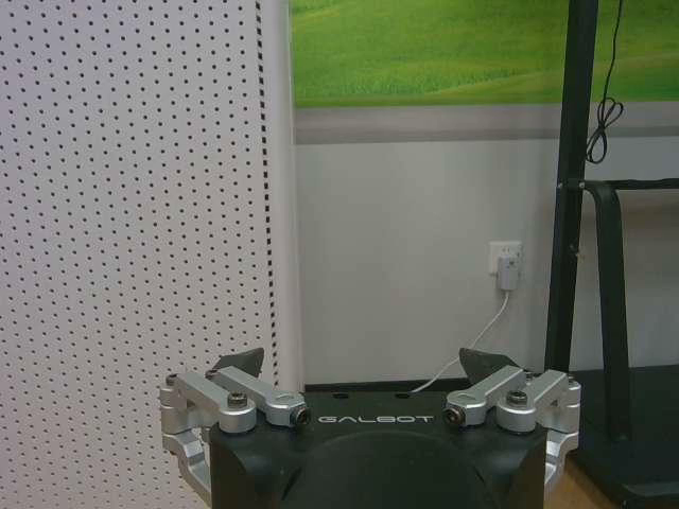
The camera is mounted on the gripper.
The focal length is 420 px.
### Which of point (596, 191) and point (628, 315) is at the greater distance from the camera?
Point (628, 315) lies farther out.

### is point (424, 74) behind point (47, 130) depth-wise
Yep.

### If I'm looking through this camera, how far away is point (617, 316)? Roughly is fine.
That's 32 inches.

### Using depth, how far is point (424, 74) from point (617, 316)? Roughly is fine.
It comes to 27 inches.

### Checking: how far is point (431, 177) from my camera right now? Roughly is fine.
I'd say 41 inches.

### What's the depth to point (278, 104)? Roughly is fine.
Depth: 20 inches.

